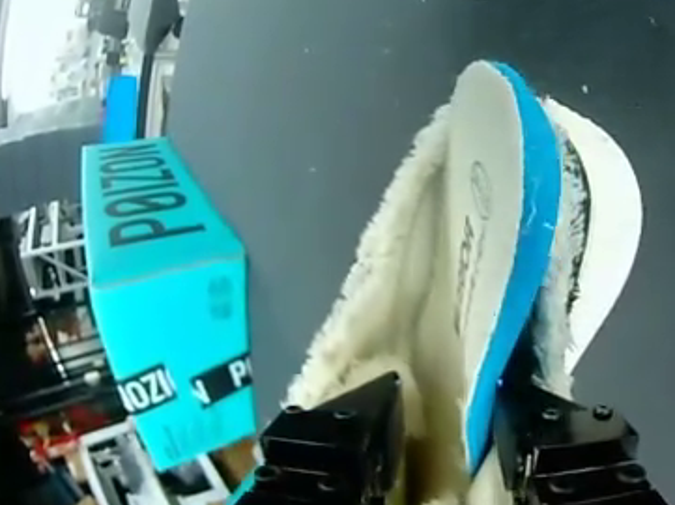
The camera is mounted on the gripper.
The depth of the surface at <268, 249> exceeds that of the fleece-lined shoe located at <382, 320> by 21.0 centimeters.
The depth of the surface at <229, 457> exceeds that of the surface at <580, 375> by 199.8 centimeters.
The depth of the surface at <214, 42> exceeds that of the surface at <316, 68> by 16.3 centimeters.
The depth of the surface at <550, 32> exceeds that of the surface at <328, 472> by 4.0 centimeters.
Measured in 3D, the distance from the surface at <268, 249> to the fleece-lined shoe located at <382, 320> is 22.4 centimeters.
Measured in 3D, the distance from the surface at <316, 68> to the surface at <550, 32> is 15.8 centimeters.
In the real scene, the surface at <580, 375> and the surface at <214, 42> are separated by 46.8 centimeters, point to point.
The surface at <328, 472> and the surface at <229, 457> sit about 247.4 centimeters from each other.
